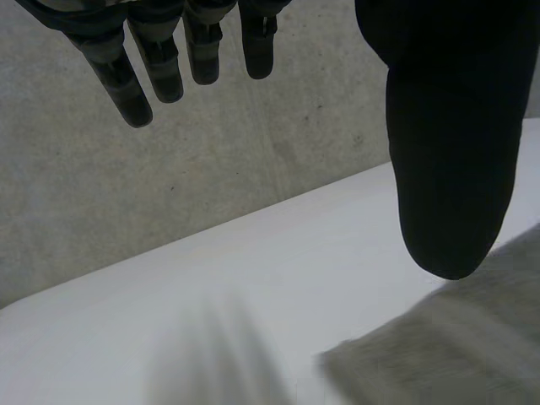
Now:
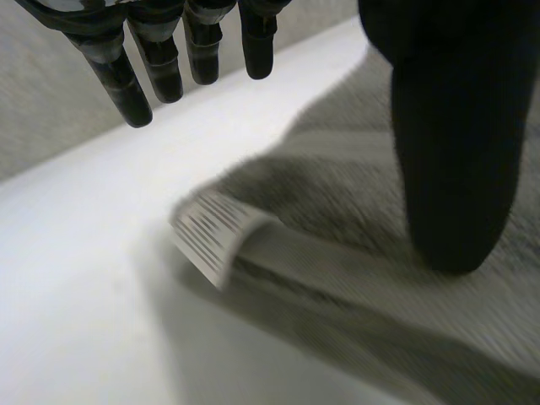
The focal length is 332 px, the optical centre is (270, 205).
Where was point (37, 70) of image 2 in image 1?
[212, 156]
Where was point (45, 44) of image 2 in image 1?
[223, 136]
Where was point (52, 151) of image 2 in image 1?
[206, 223]
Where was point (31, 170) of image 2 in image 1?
[188, 237]
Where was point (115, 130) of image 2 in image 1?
[260, 211]
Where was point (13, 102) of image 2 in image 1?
[189, 180]
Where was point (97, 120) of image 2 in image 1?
[247, 200]
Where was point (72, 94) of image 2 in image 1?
[233, 177]
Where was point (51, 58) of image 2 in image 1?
[225, 147]
